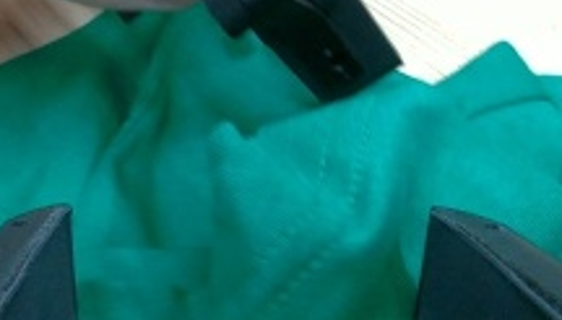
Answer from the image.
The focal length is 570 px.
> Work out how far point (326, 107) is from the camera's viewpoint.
about 165 mm
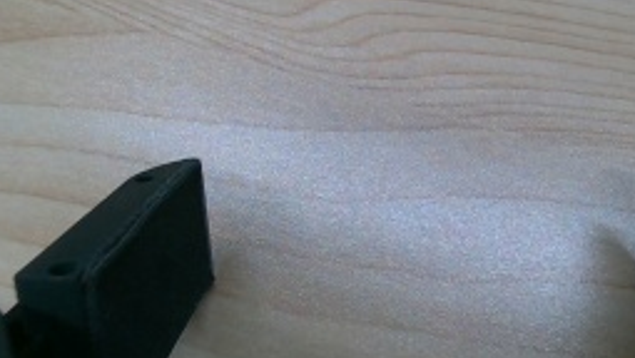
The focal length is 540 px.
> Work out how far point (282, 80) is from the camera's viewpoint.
about 120 mm
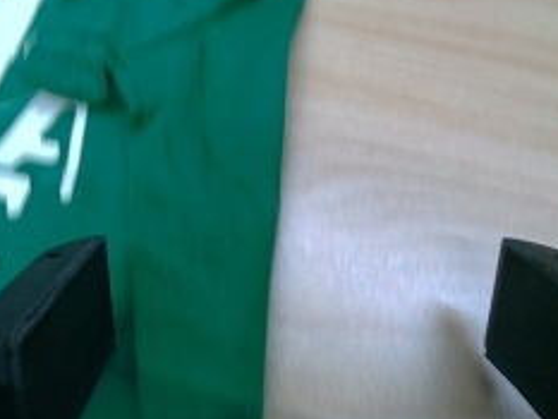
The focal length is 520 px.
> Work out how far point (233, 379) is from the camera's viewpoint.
about 100 mm
